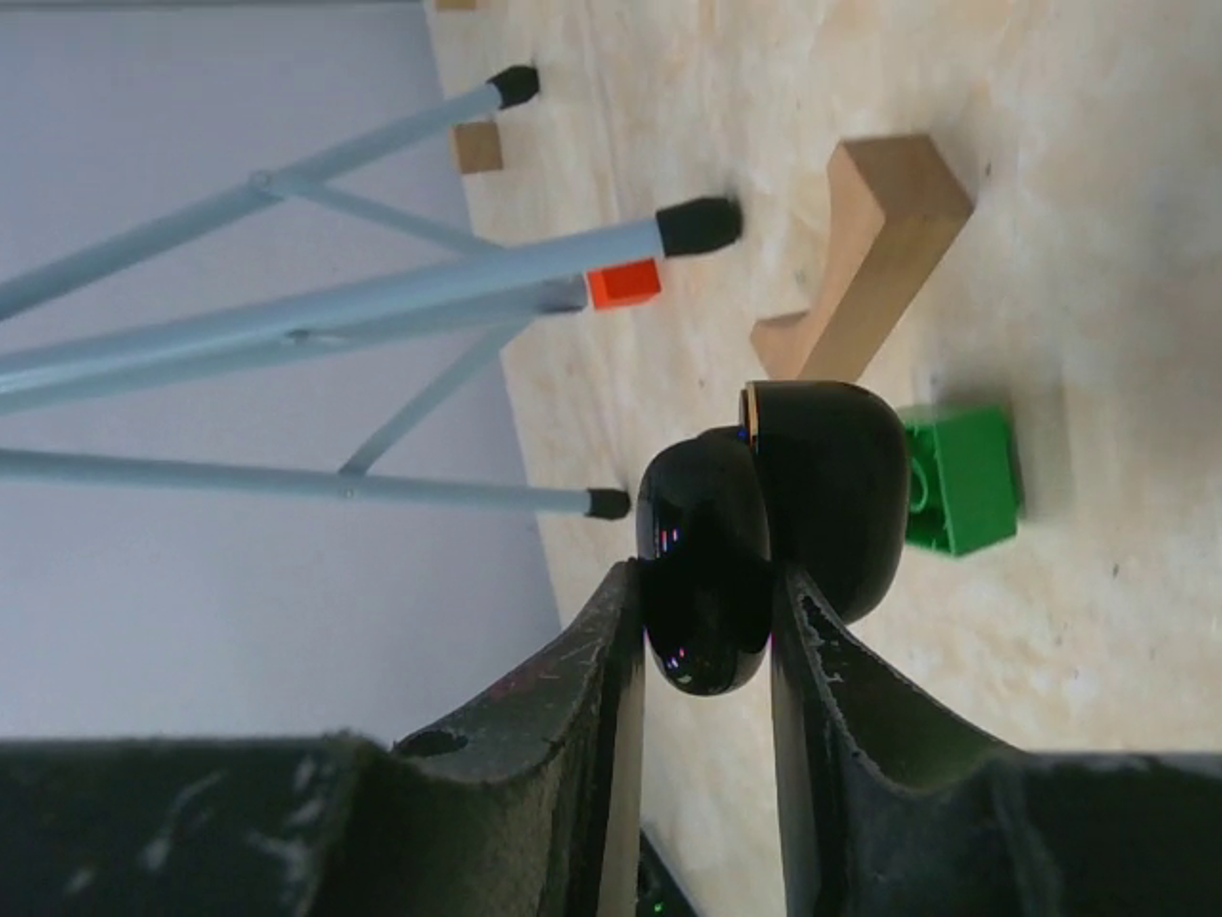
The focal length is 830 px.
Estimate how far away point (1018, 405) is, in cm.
19.0
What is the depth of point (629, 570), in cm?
14.1
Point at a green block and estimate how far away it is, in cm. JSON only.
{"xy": [959, 438], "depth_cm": 18.5}
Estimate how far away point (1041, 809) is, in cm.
3.6
